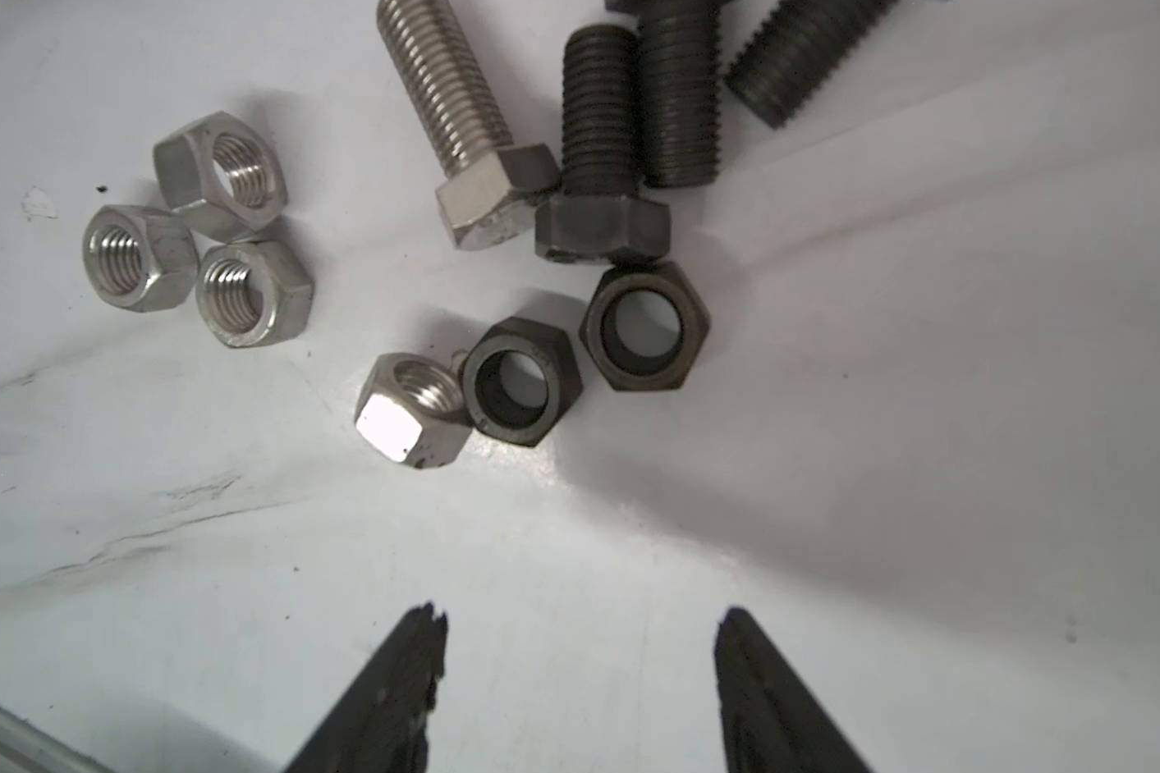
(1) If a finger tracing straight across the picture must touch the black nut near (512, 422) before the matching nut near (255, 285), does it start from the right or left?
Solution: right
(2) If you counted objects on each side of the photo's vertical midline, which side's count, left or right, would include the silver nut near (140, 258)?
Solution: left
(3) If the photo is revealed on screen with an upward wipe, which of the black nut near (512, 422) or the matching nut near (255, 285) shows up first?
Solution: the black nut
(4) A mislabeled point sits on the silver nut near (140, 258) although it was supposed to mark the black nut near (512, 422). Is the mistake an offset to the right or left?
Solution: left
(5) Hooking the matching nut near (255, 285) and towing it rightward across the picture would take it which way, away from the centre or toward the centre?
Solution: toward the centre
